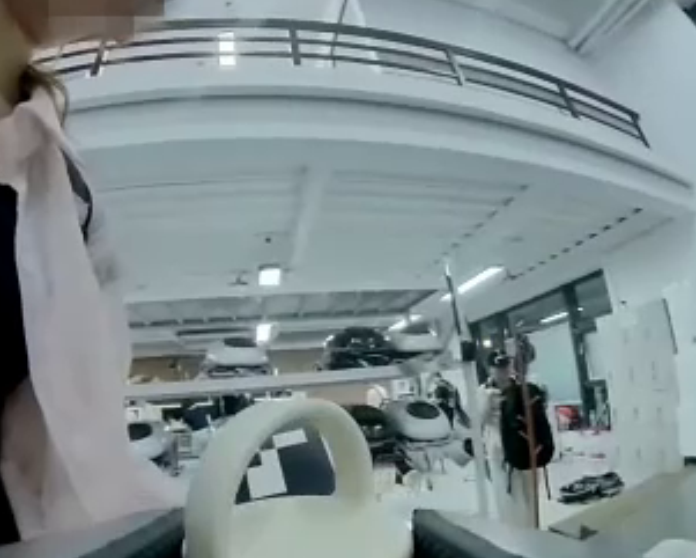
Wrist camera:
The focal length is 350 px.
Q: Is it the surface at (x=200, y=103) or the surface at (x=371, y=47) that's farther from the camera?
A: The surface at (x=371, y=47) is further.
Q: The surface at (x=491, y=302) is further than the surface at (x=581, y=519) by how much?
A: 3.68 metres, approximately.
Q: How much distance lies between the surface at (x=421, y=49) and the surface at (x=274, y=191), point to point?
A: roughly 1.74 metres
